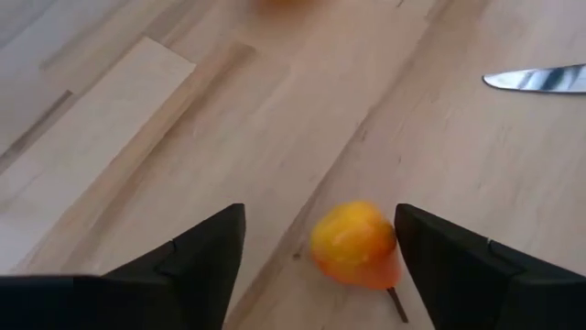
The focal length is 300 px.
To pick up the small orange-red fruit, how wide is it across? Answer in centimeters.
3.2 cm
How far into the scene is the small orange-red fruit, counting from the camera? Answer in centimeters.
10.2 cm
